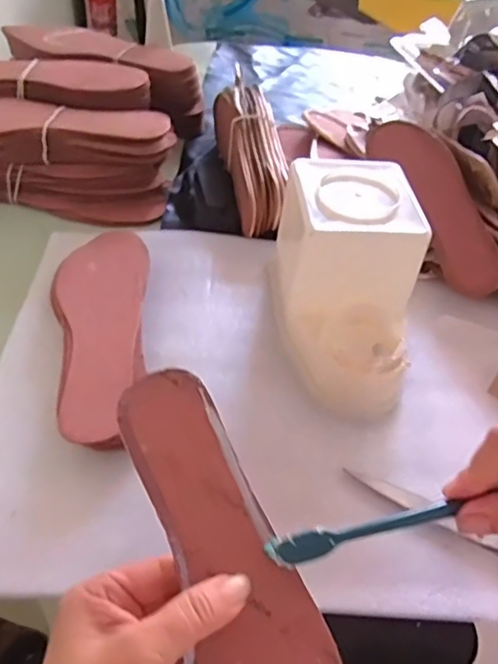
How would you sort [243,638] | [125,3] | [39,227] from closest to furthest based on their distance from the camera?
[243,638], [39,227], [125,3]

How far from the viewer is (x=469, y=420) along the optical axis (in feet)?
1.492

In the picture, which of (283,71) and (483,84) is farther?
(283,71)

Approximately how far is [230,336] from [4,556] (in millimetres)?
236

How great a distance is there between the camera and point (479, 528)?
278 mm

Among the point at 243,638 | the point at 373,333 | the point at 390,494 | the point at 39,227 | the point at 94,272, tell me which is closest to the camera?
the point at 243,638

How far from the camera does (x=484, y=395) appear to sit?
0.467m

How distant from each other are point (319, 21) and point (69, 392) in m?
1.000

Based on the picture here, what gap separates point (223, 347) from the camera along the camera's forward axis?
0.479 meters

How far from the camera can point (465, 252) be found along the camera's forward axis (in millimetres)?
548

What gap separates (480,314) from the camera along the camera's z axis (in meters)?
0.548

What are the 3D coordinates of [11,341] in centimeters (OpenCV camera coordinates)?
(-20.4, 0.8, 49.9)

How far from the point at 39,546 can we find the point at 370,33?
1110mm

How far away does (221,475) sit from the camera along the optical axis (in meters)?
0.294

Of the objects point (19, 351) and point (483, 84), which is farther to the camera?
point (483, 84)

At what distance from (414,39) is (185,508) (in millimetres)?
699

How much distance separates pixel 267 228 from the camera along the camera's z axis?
591mm

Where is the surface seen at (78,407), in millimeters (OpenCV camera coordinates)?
(-121, 54, 408)

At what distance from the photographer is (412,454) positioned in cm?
43.5

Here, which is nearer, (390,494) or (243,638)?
(243,638)

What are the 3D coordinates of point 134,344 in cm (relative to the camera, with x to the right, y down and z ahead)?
(-9.1, 1.0, 46.2)

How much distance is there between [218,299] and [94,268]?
0.374 feet

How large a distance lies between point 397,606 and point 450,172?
409 millimetres
